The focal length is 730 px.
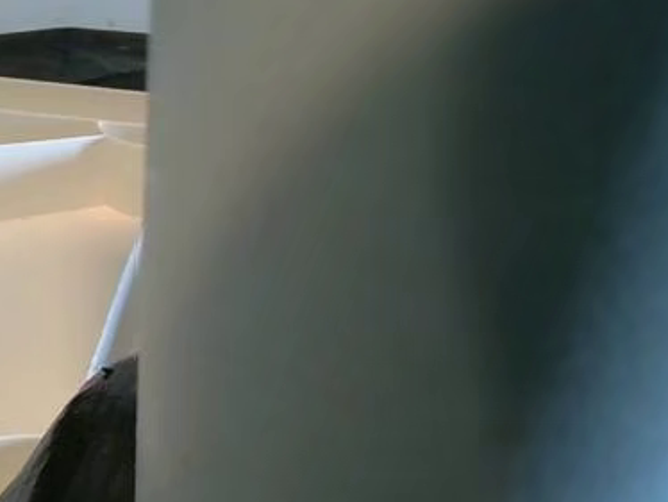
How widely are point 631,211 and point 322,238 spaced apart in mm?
18

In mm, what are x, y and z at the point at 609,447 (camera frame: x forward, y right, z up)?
(50, 19, -13)

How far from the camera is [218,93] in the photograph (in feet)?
0.158

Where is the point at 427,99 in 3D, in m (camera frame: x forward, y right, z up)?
(0.042, 0.005, 0.009)

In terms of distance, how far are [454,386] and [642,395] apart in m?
0.013

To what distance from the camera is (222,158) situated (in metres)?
0.049

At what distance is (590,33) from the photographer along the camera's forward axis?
40 mm

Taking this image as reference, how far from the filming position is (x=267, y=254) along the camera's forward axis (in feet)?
0.160

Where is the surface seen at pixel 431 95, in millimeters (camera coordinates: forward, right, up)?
(42, 5, 9)

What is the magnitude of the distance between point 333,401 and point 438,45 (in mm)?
24

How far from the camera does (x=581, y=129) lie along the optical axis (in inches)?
1.64

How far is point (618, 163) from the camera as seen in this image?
0.043 m

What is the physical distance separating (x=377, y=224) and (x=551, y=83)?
1.2 centimetres

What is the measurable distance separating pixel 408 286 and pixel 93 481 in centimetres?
3.5

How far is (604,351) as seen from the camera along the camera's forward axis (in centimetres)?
4.7

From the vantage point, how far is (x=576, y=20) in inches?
1.59

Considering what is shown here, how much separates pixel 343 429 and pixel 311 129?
0.067 ft

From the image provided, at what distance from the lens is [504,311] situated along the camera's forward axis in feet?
0.149
